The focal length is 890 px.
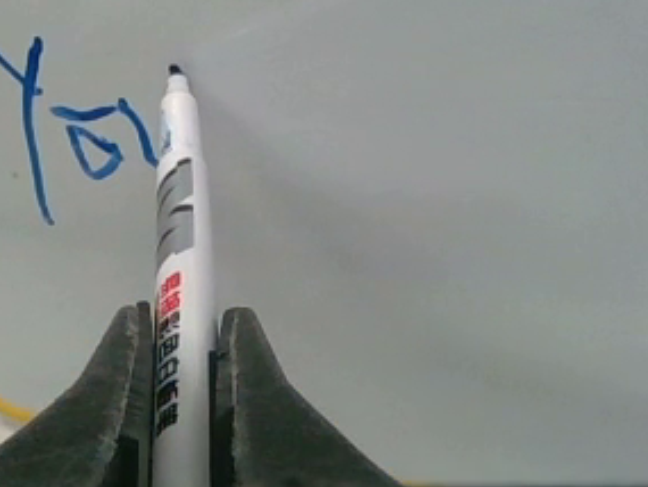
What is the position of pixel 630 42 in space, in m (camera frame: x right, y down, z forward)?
(0.055, -0.037, 0.165)

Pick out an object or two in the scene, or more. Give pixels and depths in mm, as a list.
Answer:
- marker [178,253]: 148 mm

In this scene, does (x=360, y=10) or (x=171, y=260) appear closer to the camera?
(x=171, y=260)

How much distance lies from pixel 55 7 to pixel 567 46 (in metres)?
0.11

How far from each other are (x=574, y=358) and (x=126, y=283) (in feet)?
0.38

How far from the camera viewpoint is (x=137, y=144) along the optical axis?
20.9 cm

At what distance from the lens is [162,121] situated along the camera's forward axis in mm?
179

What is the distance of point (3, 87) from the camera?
206mm

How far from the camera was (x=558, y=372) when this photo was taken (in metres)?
0.22

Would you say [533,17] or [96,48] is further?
[96,48]

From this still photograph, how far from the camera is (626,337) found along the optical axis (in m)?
0.21

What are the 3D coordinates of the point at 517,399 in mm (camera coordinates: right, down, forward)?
(49, 40, 235)

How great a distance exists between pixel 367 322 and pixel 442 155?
0.06 metres

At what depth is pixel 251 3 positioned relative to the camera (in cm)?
17.7

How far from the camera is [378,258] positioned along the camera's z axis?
214mm

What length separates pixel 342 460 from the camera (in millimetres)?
88

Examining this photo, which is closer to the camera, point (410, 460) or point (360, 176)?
point (360, 176)

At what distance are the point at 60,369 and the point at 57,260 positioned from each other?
4.9cm
